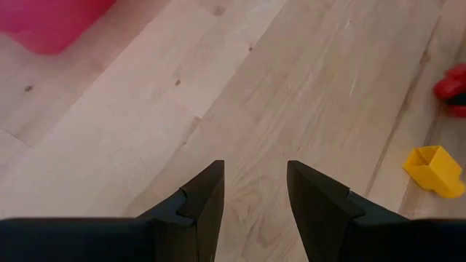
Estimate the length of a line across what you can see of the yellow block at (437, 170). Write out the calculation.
Real size ~ 4.4 cm
Edge pixels: (421, 187), (451, 157)
Size in the image = sqrt((451 - 421)**2 + (187 - 157)**2) = 42 px
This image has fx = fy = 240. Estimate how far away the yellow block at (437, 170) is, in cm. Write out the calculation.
Depth = focal length * real size / size in the image = 240 * 4.4 / 42 = 25.1 cm
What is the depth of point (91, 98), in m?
0.203
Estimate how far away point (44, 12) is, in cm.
15.7
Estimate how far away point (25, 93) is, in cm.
19.2
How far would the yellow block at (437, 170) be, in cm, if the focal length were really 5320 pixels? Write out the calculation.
Depth = focal length * real size / size in the image = 5320 * 4.4 / 42 = 557.3 cm
